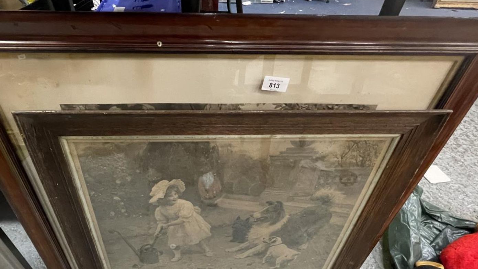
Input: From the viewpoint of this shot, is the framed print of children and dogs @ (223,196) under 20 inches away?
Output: No
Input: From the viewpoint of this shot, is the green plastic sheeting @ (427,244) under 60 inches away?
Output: Yes
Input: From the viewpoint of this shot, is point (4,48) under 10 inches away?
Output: No
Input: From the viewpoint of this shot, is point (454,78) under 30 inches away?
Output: Yes
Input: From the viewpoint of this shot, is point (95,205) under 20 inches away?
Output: No
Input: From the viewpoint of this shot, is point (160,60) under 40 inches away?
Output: Yes
